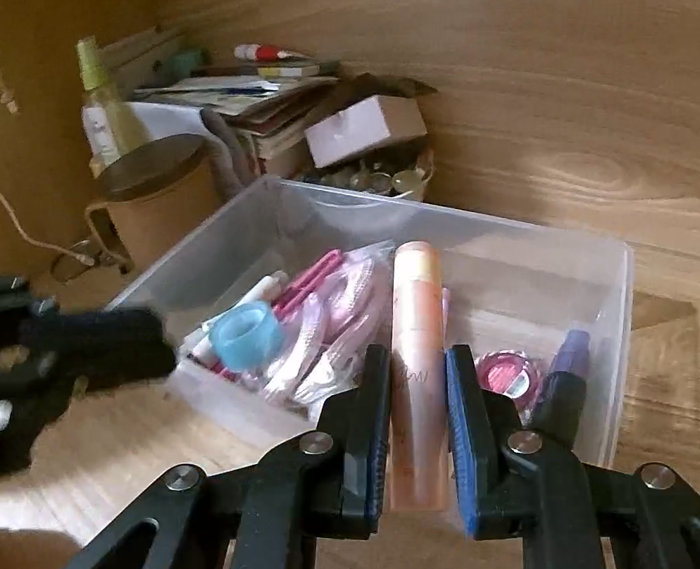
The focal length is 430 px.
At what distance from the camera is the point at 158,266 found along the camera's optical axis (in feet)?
0.812

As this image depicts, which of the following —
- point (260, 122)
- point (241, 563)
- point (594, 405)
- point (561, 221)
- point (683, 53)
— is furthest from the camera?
point (561, 221)

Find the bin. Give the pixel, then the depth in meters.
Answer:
(622, 293), 0.180 meters

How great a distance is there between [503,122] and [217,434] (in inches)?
11.93

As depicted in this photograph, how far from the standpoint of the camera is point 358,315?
246 mm

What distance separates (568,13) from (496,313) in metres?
0.218

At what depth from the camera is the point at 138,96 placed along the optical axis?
0.341 m

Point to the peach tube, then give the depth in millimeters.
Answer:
(418, 321), 128 millimeters

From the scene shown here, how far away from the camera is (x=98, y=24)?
14.62 inches

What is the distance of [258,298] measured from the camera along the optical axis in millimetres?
259

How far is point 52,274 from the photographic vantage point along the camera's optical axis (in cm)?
40.9

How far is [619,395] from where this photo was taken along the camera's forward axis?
0.461 ft

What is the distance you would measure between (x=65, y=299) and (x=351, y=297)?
0.316m

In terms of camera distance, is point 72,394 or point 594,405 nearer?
point 72,394

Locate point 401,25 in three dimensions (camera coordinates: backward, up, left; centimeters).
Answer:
(-30.4, 20.7, -3.6)

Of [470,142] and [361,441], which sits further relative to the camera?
[470,142]

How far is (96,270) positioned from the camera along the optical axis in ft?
1.317

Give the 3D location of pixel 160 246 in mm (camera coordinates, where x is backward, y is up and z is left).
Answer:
(-294, 25, 138)

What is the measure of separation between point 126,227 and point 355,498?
28.0 cm
